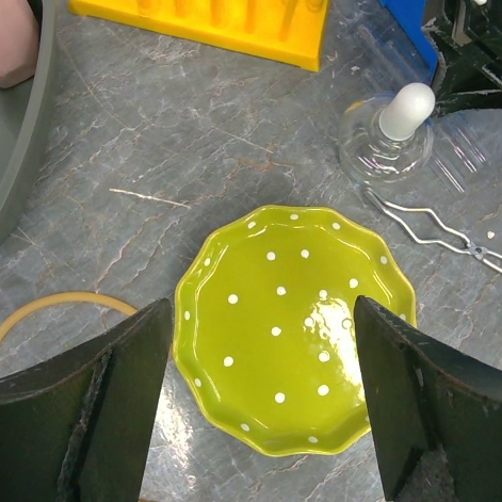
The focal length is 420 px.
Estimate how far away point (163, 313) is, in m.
0.139
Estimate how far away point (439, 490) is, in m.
0.078
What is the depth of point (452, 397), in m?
0.072
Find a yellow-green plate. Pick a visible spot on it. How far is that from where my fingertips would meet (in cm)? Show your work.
Where the fingertips would meet: at (262, 309), depth ~ 14.9 cm
Yellow-green plate: at (288, 320), depth ~ 33.8 cm
Forward = object depth - fingertip depth = 33.8 - 14.9 = 18.9 cm
Right of the fingertips ~ 1.9 cm
Down from the fingertips ~ 3.2 cm
Straight-line distance = sqrt(forward**2 + right**2 + down**2) = sqrt(18.9**2 + 1.9**2 + 3.2**2) = 19.3 cm
